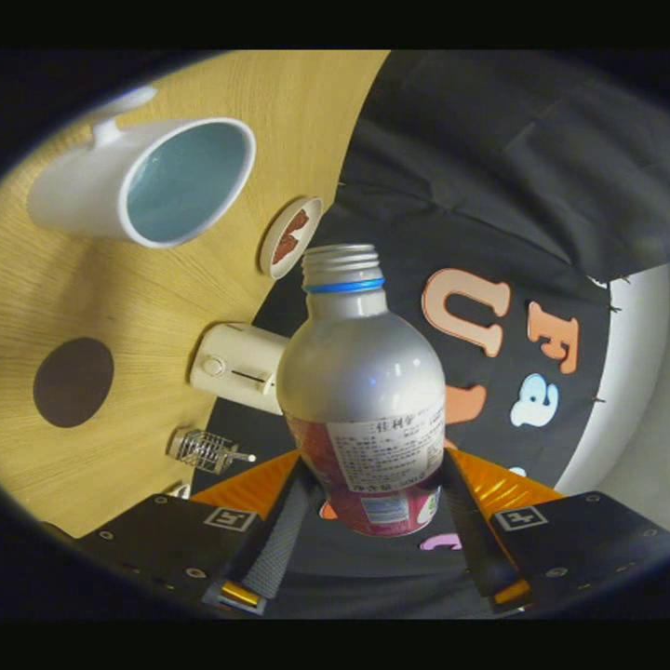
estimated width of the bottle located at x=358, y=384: 2.4 in.
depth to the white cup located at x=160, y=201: 5.5 in.
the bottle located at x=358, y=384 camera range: 3.8 in.
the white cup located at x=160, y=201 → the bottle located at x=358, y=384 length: 7.2 in.
